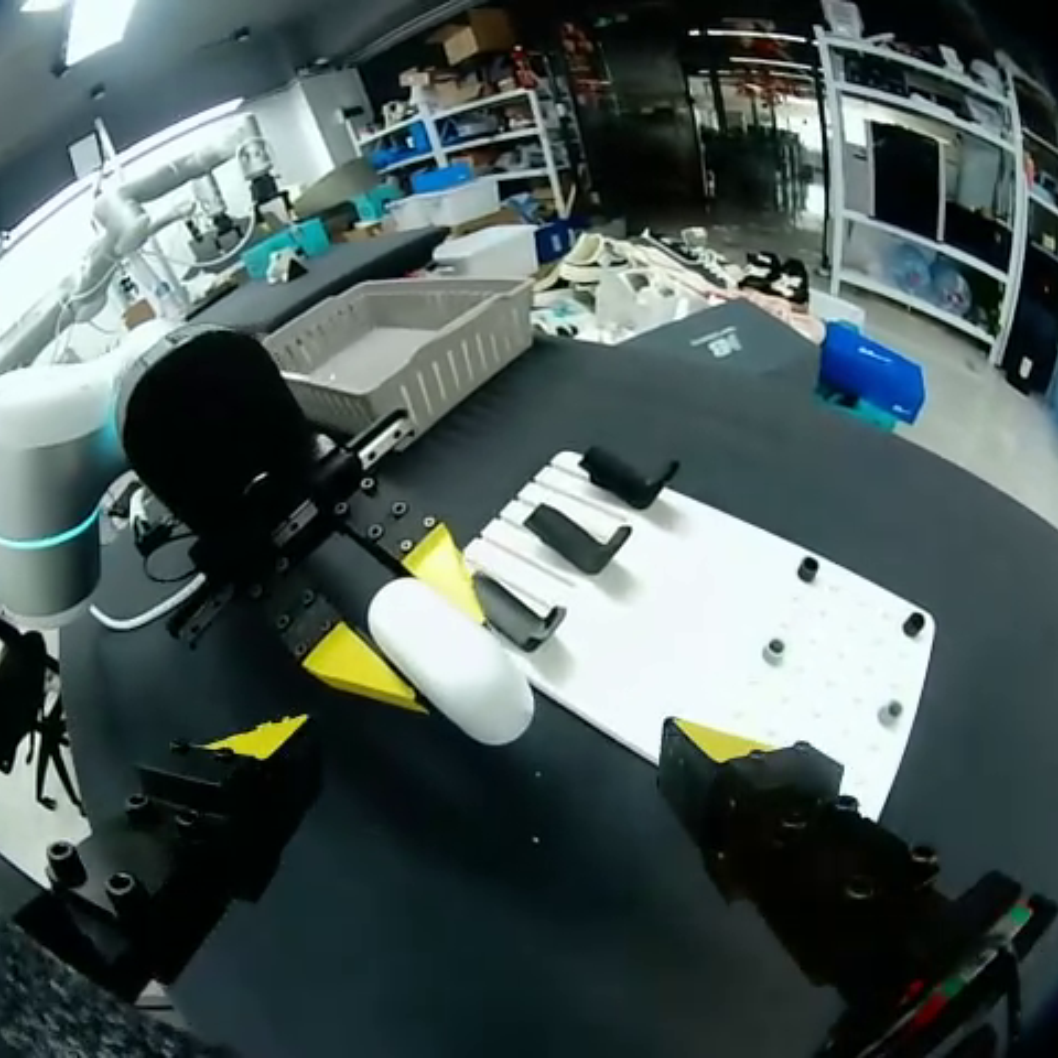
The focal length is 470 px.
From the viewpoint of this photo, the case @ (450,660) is 11.3 centimeters away.
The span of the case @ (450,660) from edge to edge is 2.4 centimeters.
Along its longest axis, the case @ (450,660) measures 5.7 centimeters.
